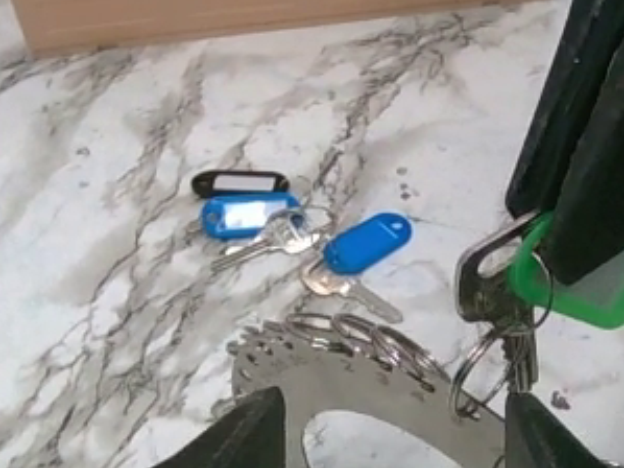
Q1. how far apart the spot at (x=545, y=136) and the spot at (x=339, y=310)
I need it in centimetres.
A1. 23.5

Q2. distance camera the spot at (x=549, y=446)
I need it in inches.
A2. 4.2

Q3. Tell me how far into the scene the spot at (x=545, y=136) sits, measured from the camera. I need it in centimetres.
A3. 14.3

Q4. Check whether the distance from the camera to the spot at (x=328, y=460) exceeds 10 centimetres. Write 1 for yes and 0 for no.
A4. 1

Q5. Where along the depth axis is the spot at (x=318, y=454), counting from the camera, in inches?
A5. 12.6

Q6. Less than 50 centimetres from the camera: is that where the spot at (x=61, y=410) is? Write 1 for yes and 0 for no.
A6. 1

